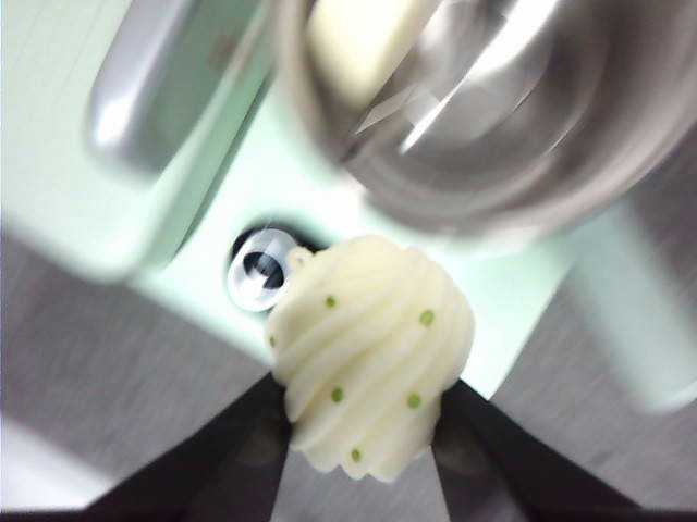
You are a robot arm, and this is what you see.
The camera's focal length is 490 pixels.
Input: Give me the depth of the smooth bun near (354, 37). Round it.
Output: 19 cm.
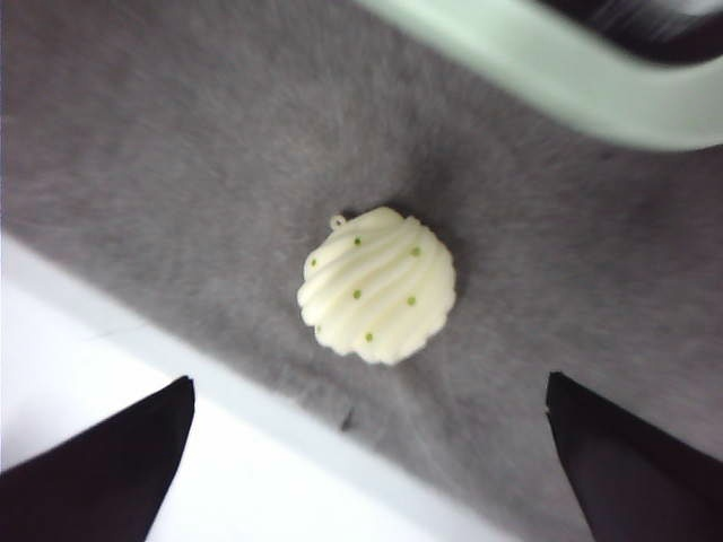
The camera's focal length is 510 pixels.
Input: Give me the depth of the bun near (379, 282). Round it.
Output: 17 cm.
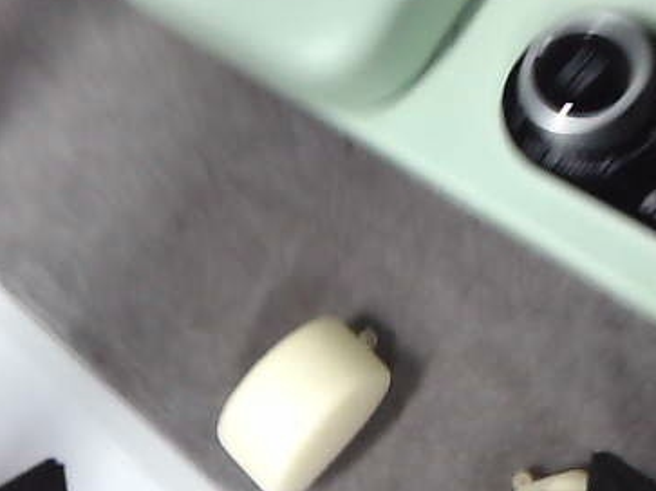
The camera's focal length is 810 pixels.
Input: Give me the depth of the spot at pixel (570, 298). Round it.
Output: 28 cm.
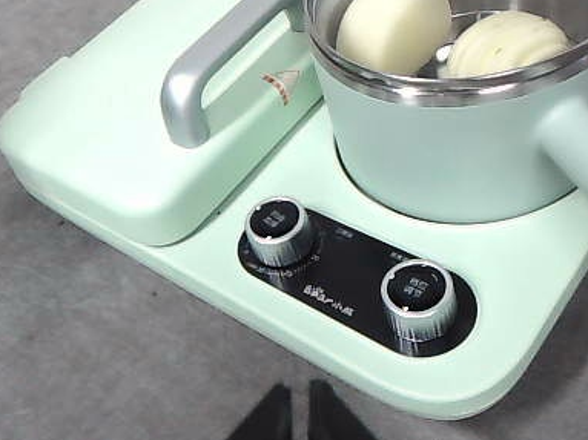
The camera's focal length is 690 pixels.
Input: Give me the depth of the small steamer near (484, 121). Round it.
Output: 29 cm.
